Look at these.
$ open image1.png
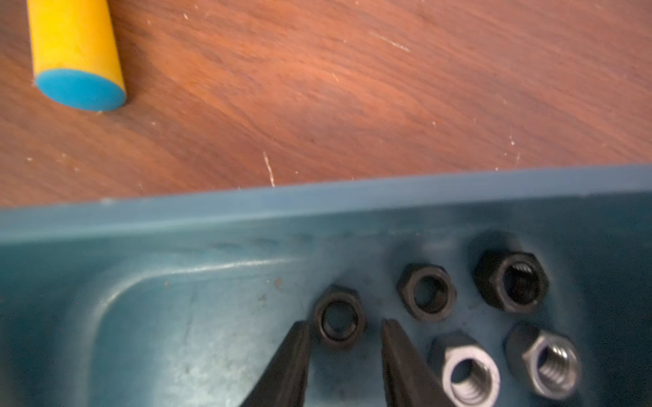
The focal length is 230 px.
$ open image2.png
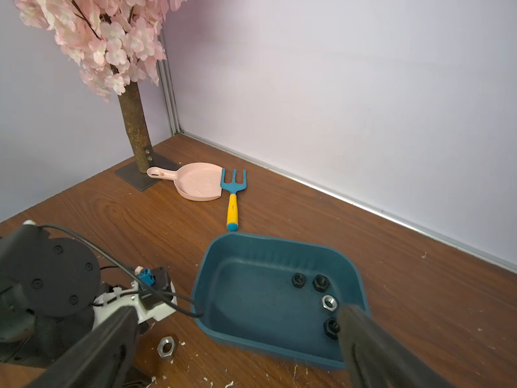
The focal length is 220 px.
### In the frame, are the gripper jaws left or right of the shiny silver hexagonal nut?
right

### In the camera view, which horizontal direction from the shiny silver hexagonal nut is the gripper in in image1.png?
left

